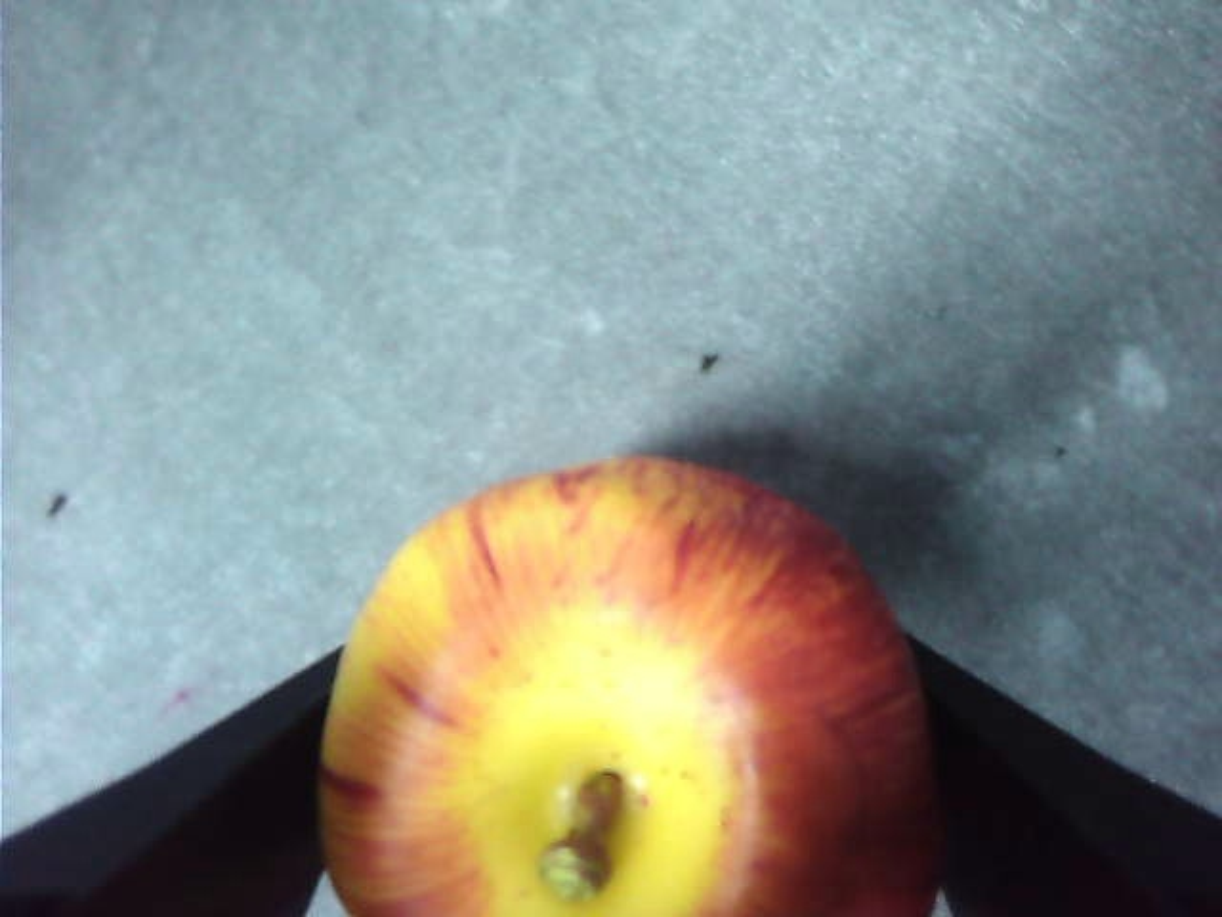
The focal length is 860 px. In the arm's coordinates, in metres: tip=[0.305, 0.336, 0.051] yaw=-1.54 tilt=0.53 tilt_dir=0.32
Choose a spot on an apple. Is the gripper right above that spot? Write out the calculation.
Apple: pixel (625, 696)
Where the gripper would land: (633, 662)
Error right in the picture: about 0.006 m
Error up in the picture: about 0.002 m
Picture right, in the arm's axes = (cos(yaw), sin(yaw)) = (cos(-1.54), sin(-1.54)) = (0.031, -1.000)
Picture up, in the arm's axes = (-sin(yaw), cos(yaw)) = (1.000, 0.031)
Move = error right * picture right + error up * picture up = 0.006 * (0.031, -1.000) + 0.002 * (1.000, 0.031) = (0.002, -0.006) m
Target = tip + move = (0.305, 0.336) + (0.002, -0.006) = (0.307, 0.330) m
Length of the move = sqrt(0.002^2 + (-0.006)^2) = 0.006 m
Lined up (within 0.02 m)? 0.006 < 0.02, so yes
